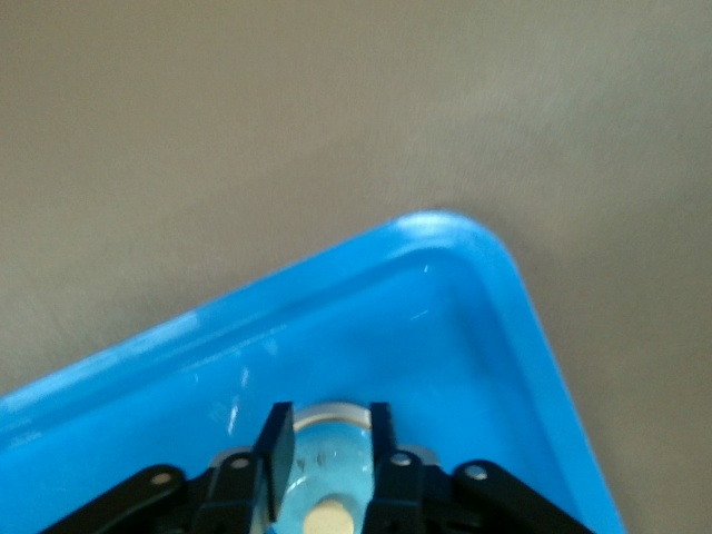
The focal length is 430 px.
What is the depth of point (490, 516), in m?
0.096
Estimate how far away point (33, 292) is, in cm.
20.4
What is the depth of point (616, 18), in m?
0.192
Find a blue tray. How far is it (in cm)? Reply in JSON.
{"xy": [412, 316], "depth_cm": 20.1}
